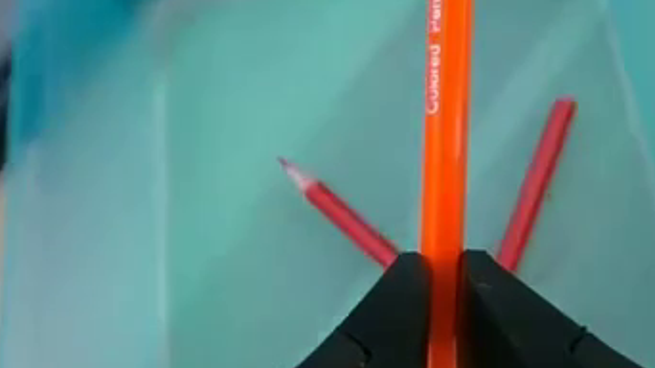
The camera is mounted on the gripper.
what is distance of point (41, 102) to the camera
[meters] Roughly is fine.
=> About 0.19 meters.
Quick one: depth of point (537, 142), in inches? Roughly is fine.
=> About 8 inches.
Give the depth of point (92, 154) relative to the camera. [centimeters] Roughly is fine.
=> About 23 centimeters.
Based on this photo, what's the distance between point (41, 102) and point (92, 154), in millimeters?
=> About 37 millimeters.
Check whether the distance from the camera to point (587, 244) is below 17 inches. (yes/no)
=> Yes.
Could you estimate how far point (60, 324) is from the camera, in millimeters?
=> About 198 millimeters.
